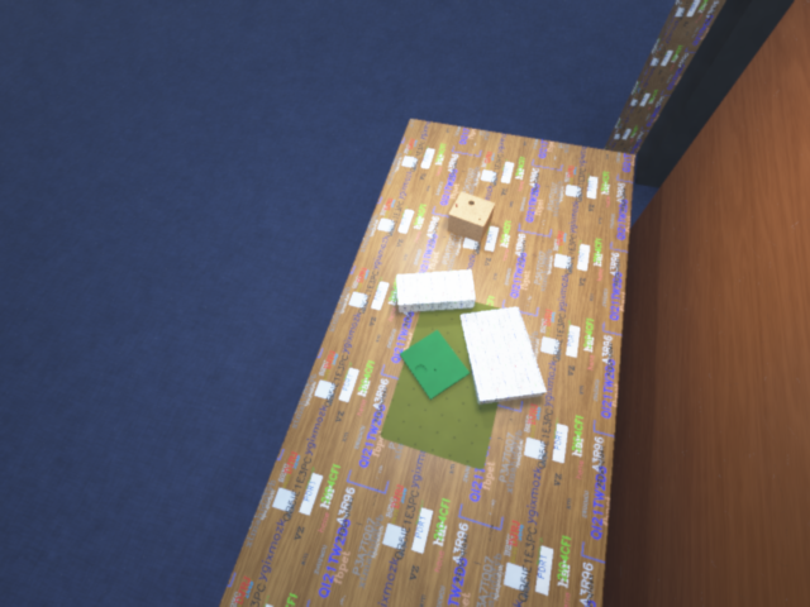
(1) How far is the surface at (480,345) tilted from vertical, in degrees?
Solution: 81 degrees
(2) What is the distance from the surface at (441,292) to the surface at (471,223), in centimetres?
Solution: 20 cm
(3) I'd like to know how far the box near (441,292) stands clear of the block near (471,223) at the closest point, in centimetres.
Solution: 11 cm
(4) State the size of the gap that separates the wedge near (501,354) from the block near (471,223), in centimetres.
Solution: 19 cm
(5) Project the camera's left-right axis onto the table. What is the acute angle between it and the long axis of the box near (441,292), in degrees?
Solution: 3 degrees
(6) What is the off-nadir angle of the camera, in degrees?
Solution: 26 degrees
